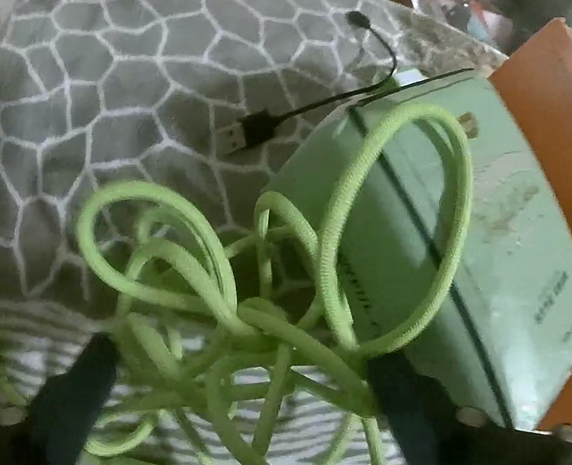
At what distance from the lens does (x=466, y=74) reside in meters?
0.125

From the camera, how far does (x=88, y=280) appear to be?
0.439ft

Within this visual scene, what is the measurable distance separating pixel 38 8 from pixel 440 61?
0.273 metres

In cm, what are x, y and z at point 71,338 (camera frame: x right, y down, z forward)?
(-8.3, 4.2, 12.5)

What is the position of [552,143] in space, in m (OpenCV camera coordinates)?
(0.165, -0.054, 0.184)

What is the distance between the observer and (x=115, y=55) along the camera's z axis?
16.4 cm

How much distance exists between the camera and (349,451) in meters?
0.147

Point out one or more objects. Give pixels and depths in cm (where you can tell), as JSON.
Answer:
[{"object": "tangled green cable", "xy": [244, 311]}, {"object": "green tin", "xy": [488, 238], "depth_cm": 10.3}]

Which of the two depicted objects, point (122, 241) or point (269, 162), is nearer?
point (122, 241)

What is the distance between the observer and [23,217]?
0.131 metres

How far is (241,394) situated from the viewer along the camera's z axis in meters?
0.124

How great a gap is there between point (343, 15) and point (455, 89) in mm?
144

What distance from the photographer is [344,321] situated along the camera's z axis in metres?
0.103

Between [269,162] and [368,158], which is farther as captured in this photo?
[269,162]

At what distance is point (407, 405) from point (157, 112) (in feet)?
0.510

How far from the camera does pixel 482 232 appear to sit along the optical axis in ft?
0.339

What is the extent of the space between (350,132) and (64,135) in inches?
4.94

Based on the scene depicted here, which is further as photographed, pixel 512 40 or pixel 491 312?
pixel 512 40
